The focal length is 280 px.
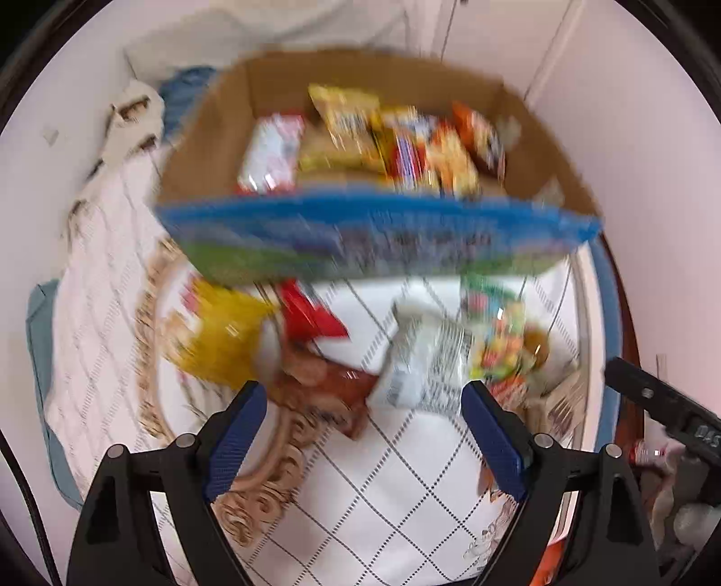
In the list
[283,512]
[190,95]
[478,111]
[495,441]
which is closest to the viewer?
[495,441]

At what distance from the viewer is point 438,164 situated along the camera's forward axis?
0.244m

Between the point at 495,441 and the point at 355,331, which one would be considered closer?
the point at 495,441

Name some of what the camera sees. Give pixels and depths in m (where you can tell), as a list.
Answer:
- colourful candy bag (500,343): 0.235 m
- brown pack (325,383): 0.227 m
- red pack (311,311): 0.226 m
- white wall (54,180)
- white quilt (383,496): 0.205 m
- cardboard box (203,135): 0.174 m

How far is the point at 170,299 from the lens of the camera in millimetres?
228

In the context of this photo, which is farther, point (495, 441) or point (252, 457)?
point (252, 457)

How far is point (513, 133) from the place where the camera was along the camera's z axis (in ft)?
0.858

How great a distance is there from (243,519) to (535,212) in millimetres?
350

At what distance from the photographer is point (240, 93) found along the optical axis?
22.3cm

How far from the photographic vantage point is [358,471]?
211 millimetres

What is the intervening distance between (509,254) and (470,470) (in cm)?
19.3

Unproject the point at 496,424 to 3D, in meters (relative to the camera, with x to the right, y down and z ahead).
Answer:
(0.044, 0.039, 0.077)

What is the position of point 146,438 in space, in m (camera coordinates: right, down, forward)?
(-0.228, 0.142, 0.199)

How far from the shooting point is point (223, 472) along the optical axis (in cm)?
6.5

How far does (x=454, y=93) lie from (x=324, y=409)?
15.32 inches

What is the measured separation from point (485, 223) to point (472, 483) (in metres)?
0.225

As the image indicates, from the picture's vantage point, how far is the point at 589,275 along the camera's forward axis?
0.837 ft

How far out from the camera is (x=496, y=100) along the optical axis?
0.265 m
